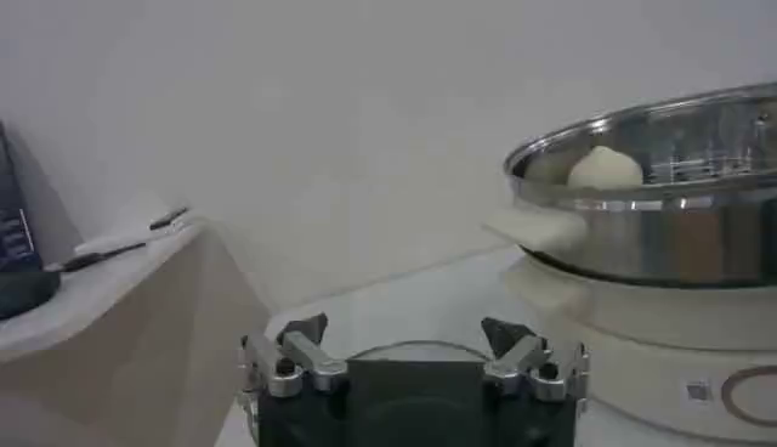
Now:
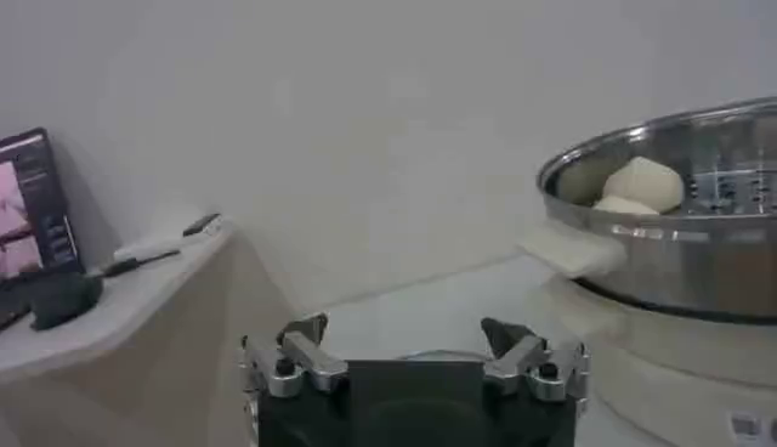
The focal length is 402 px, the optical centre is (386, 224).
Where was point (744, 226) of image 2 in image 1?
[695, 193]
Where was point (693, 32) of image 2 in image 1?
[650, 35]
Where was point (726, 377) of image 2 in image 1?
[681, 344]
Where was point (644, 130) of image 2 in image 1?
[605, 122]
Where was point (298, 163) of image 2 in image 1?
[270, 157]
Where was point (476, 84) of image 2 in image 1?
[447, 80]
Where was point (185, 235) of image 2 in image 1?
[151, 228]
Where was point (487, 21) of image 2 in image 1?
[457, 19]
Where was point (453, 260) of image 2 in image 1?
[426, 256]
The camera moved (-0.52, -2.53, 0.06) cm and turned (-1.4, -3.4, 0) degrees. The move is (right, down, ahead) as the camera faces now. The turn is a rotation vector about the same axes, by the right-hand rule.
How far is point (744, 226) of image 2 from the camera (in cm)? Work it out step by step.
In image 1: (695, 193)
Lens distortion: small
Without the rotation = (695, 193) rotated by (1.4, 3.4, 0) degrees = (736, 181)
Shift in y = 181 - 226 = -45 px
Pixels from centre = 181 - 224 = -43 px
Depth = (focal length × move down - pixels from centre × move ahead) / shift = (402 × (-2.53) - (-43) × 0.06) / (-45) = (-1017.06 - (-2.58)) / (-45) = -1014.48 / (-45) = 22.5 cm
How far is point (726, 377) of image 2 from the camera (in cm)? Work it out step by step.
In image 1: (681, 344)
Lens distortion: small
Without the rotation = (681, 344) rotated by (1.4, 3.4, 0) degrees = (717, 339)
Shift in y = 339 - 377 = -38 px
Pixels from centre = 339 - 224 = 115 px
Depth = (focal length × move down - pixels from centre × move ahead) / shift = (402 × (-2.53) - 115 × 0.06) / (-38) = (-1017.06 - 6.9) / (-38) = -1023.96 / (-38) = 26.9 cm
